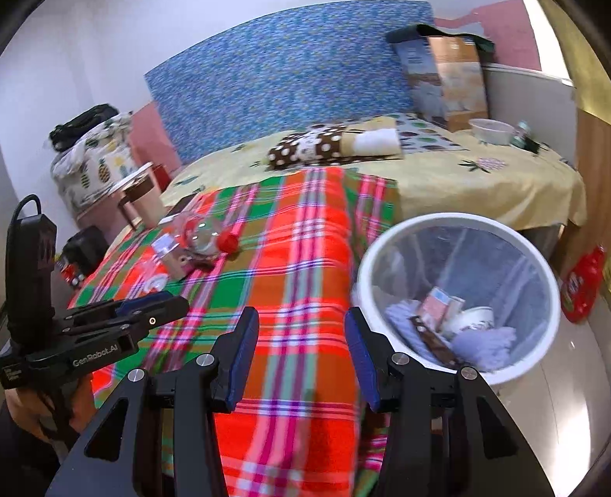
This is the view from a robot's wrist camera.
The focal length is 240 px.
[request] Point to a white bin, then give the depth in millimeters.
[reply] (x=457, y=300), 279mm
[request] Find a dotted pillow. Give the pixel, then the depth in millimeters.
[reply] (x=317, y=148), 761mm
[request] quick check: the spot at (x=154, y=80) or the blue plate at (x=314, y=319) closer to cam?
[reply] Not in the image
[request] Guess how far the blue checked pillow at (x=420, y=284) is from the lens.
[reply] Can't see any blue checked pillow
[request] Tell me which of the box at (x=445, y=78) and the spot at (x=154, y=174) sits nearer to the lens.
[reply] The box at (x=445, y=78)
[request] What's the as-the-crow-flies distance from the spot at (x=162, y=340) to the bed at (x=461, y=179)?
[reply] 707mm
